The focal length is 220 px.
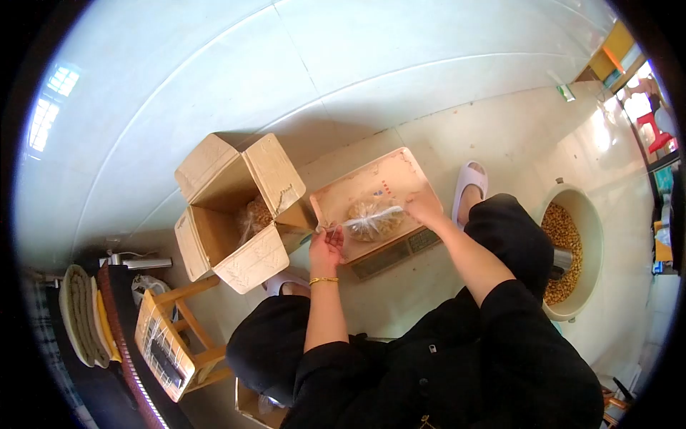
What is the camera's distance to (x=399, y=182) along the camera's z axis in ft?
2.020

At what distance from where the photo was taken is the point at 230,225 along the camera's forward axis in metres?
0.618

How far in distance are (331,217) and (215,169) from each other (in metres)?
0.349

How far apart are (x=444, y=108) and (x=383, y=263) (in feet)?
2.101

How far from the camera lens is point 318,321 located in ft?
1.263

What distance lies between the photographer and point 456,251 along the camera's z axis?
0.370 meters

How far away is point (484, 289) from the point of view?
0.288 meters

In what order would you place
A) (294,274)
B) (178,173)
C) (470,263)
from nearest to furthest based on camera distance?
(470,263)
(178,173)
(294,274)

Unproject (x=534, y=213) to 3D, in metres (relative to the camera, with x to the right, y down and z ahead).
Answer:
(0.429, -0.017, 0.380)

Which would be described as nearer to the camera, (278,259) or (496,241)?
(496,241)

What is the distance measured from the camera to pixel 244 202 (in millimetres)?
640

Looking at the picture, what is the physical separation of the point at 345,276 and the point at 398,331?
11.35 inches

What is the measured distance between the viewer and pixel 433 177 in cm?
71.6

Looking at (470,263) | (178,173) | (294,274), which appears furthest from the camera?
(294,274)

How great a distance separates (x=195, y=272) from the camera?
45.9 cm

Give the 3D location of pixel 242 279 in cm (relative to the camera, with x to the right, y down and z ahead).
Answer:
(-25.0, 13.7, 45.6)

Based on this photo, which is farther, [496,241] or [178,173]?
[178,173]

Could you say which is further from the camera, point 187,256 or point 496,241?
point 187,256

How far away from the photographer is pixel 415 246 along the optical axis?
663 mm

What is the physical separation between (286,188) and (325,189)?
8.83 inches

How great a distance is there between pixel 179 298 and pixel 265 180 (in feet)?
1.825

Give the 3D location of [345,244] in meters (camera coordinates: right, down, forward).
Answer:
(-0.011, 0.066, 0.592)

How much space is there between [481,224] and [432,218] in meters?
0.112
